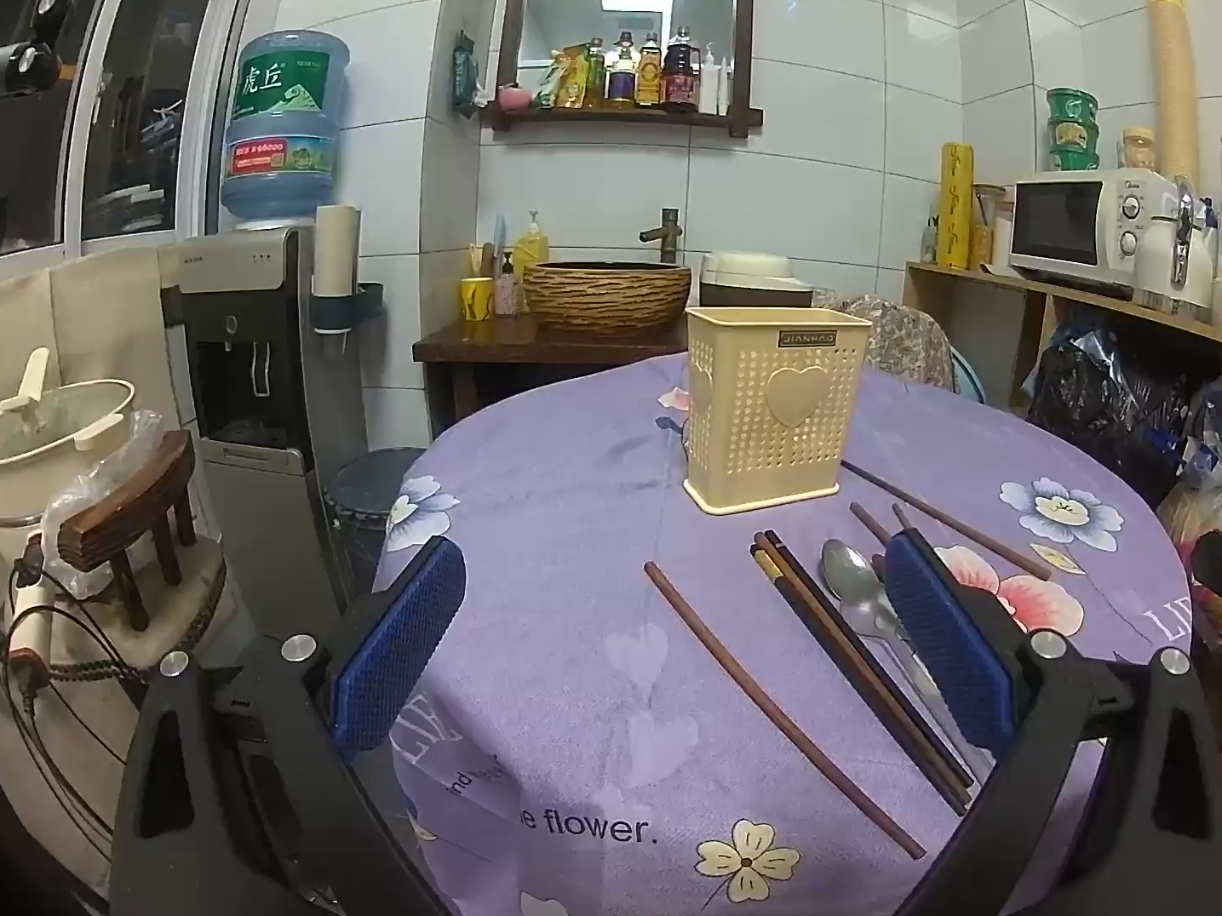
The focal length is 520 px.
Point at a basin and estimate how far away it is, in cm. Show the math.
Position in the image: (605, 294)
Edges: (605, 335), (606, 262)
Size in the image = √((606 - 605)² + (335 - 262)²) = 73 px
True size ≈ 14.8 cm
Distance from the camera = focal length · true size / size in the image = 520 · 14.8 / 73 = 105.4 cm
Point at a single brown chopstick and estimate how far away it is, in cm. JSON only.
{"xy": [776, 703], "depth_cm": 22.3}
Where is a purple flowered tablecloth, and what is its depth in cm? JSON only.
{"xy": [571, 465], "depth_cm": 47.3}
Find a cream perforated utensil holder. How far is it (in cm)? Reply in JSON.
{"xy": [776, 414], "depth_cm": 39.4}
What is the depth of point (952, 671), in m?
0.070
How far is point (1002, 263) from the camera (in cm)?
114.1
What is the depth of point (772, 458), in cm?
40.9
